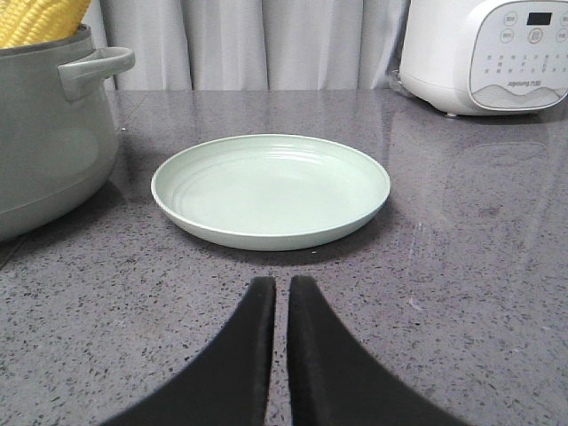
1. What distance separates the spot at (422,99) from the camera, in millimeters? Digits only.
707
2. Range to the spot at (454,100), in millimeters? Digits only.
589
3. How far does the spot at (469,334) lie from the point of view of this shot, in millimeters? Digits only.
254
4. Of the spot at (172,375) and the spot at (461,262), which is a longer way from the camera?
spot at (461,262)
